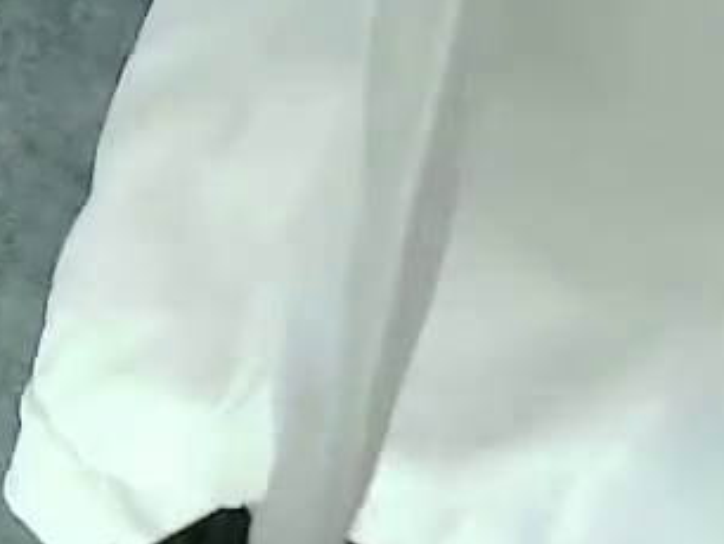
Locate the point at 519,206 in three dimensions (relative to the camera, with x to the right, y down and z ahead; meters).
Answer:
(0.035, -0.014, 0.242)

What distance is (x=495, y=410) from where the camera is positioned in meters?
0.247

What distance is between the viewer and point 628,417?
9.46 inches

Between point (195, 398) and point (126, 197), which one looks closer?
point (195, 398)

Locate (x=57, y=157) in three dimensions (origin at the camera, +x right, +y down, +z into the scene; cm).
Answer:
(-8.0, -3.0, 28.0)

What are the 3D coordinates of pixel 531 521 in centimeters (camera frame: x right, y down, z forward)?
(4.0, 5.9, 24.8)

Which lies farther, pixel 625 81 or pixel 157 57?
pixel 157 57

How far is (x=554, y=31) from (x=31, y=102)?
0.134 metres

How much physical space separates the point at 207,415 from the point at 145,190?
0.198 ft

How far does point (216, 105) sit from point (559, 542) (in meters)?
0.129

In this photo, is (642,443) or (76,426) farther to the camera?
(76,426)

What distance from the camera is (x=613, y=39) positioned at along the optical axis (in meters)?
0.239

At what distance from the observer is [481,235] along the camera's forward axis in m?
0.243

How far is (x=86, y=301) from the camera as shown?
26.8 centimetres

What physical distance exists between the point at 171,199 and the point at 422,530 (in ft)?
0.325

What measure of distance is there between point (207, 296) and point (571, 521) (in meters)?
0.100

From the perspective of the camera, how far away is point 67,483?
0.273 meters

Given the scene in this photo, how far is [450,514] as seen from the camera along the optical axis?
0.814 ft

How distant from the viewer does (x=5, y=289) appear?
0.288 metres

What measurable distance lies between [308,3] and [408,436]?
3.94 inches

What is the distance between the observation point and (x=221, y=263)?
24.7 cm
